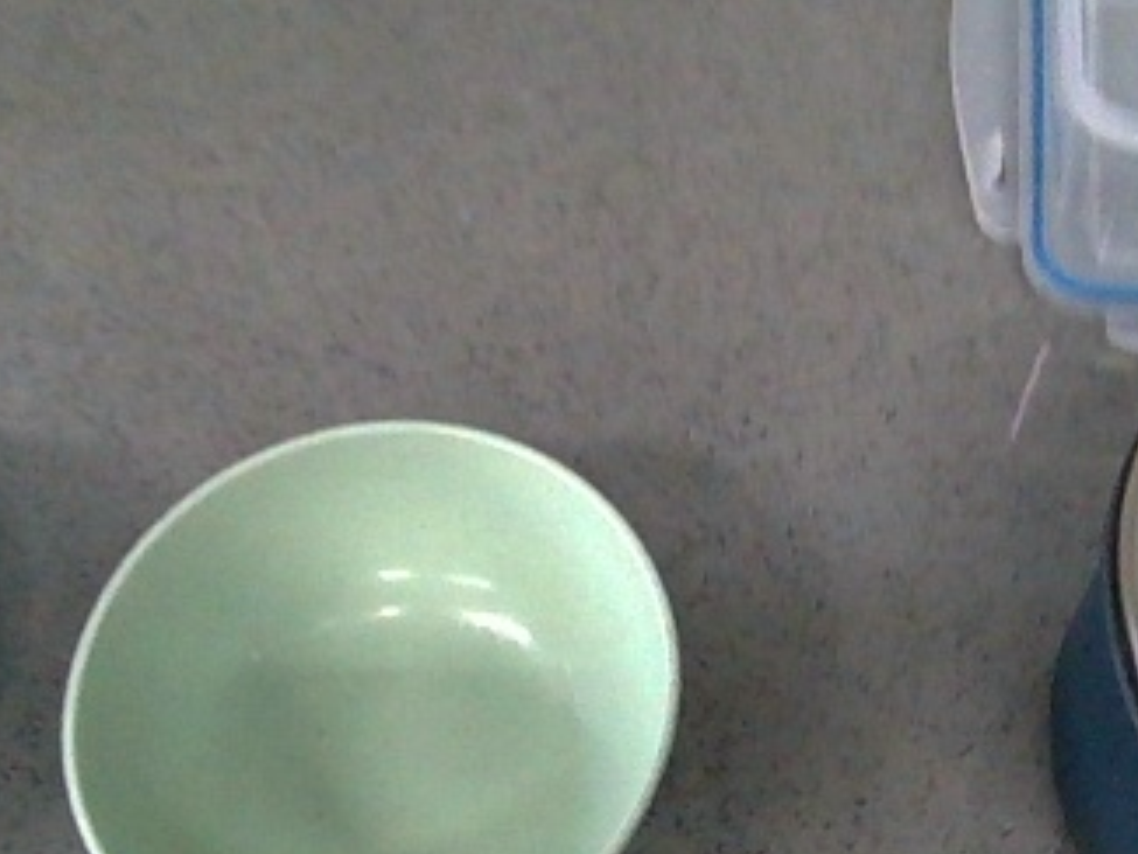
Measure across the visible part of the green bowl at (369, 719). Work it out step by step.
Actual size ~ 13.2 cm
Edge pixels: (68, 708), (674, 708)
Size in the image = 674 - 68 = 606 px
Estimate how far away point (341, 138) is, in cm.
45.3
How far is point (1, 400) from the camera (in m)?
0.414
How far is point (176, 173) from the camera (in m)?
0.451
